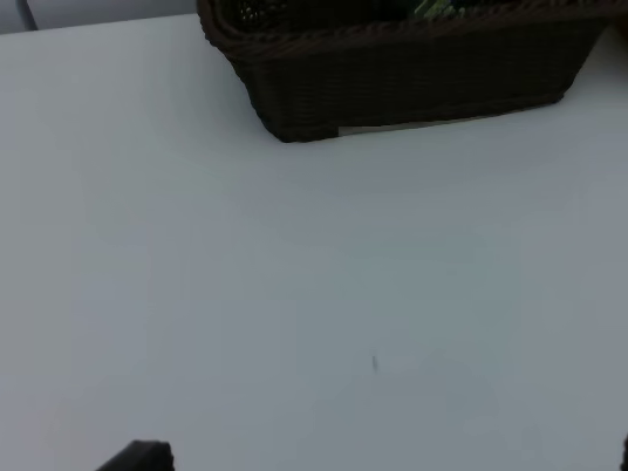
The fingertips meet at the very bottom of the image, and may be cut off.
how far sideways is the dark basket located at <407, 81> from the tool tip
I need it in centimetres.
2.0 centimetres right
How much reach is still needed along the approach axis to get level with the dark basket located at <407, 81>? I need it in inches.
16.1 inches
